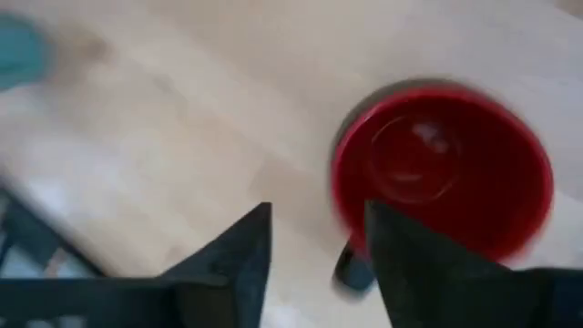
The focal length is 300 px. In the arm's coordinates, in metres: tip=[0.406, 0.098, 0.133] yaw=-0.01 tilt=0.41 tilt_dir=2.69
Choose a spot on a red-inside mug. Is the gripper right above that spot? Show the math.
Red-inside mug: at (444, 169)
Going straight down, the gripper lands at: (361, 167)
Offset right in the image ≈ 0.053 m
Offset up in the image ≈ 0.001 m
Image right, in the arm's axes = (cos(yaw), sin(yaw)) = (cos(-0.01), sin(-0.01)) = (1.000, -0.010)
Image up, in the arm's axes = (-sin(yaw), cos(yaw)) = (0.010, 1.000)
Move = offset right * image right + offset up * image up = 0.053 * (1.000, -0.010) + 0.001 * (0.010, 1.000) = (0.053, 0.000) m
Goal = tip + move = (0.406, 0.098) + (0.053, 0.000) = (0.459, 0.098) m
Distance to move = sqrt(0.053^2 + 0.000^2) = 0.053 m
Lined up (within 0.02 m)? 0.053 >= 0.02, so no
